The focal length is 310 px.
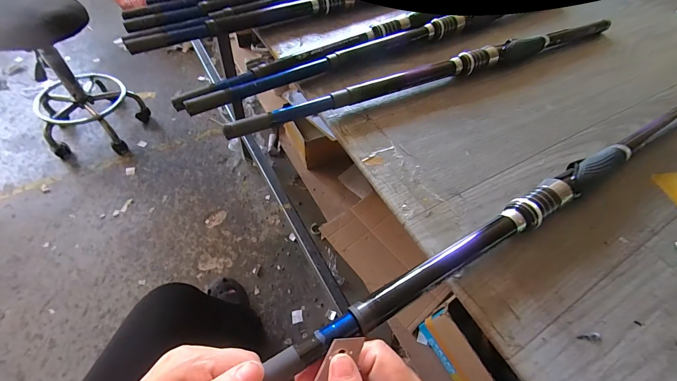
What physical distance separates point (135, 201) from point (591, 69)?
53.67 inches

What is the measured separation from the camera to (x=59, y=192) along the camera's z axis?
3.806ft

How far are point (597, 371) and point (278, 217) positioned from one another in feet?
3.430

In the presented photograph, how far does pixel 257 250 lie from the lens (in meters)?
1.088

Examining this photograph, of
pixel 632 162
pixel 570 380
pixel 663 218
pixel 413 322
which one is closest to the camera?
pixel 570 380

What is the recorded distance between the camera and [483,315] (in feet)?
0.754

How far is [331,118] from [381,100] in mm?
70

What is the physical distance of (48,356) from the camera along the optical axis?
86.2 centimetres

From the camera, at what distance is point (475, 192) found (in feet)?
0.979

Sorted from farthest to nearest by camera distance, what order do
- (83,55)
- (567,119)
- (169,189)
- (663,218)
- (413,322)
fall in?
(83,55) > (169,189) > (413,322) > (567,119) > (663,218)

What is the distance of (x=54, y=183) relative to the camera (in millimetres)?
1178

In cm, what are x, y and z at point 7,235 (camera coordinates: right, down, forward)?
(-111.9, 15.3, 104.1)

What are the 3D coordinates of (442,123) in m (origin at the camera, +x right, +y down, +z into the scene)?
(0.120, -0.077, 0.355)

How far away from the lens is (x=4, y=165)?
119.4cm

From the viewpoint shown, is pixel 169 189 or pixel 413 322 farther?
pixel 169 189

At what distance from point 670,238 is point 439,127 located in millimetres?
234

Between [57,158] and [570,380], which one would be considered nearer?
[570,380]

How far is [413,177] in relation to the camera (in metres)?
0.303

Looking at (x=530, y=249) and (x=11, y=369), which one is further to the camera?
(x=11, y=369)

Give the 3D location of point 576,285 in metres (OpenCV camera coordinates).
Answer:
(0.193, 0.077, 0.249)

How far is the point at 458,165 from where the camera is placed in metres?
0.321

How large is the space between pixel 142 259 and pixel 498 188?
1.122m

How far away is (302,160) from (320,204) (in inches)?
6.85
